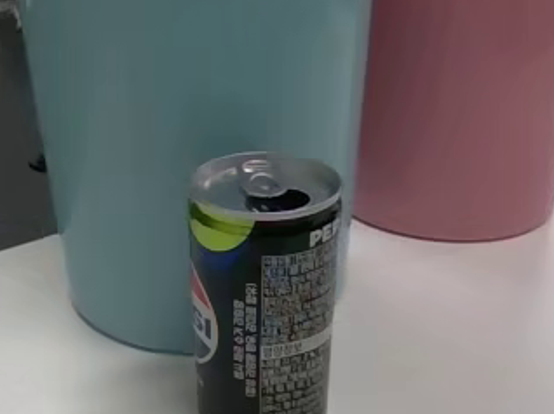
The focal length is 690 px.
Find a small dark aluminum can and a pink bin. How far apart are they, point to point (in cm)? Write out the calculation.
Small dark aluminum can: pixel (265, 305), depth ≈ 22.6 cm
Pink bin: pixel (490, 0), depth ≈ 33.3 cm
Gap across the image ≈ 18.4 cm
Depth gap = 33.3 - 22.6 = 10.7 cm
Total distance = √(gap across the image² + depth gap²) = √(18.4² + 10.7²) = 21.3 cm
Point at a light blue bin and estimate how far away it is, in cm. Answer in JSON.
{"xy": [185, 28], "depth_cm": 23.8}
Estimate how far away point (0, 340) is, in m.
0.331
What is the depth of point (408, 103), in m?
0.374
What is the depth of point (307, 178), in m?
0.237
